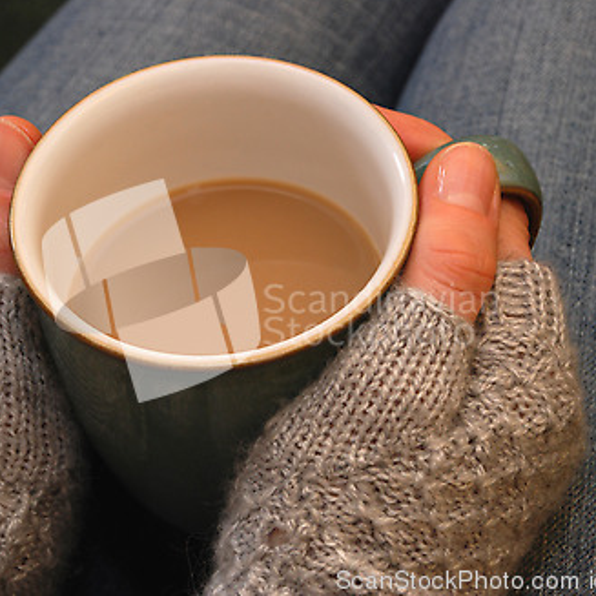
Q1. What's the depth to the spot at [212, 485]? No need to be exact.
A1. 355 millimeters

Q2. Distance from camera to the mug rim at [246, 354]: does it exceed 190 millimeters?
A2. yes

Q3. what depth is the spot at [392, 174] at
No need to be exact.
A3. 338 millimeters

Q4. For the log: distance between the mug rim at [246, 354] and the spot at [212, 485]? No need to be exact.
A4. 62 millimeters

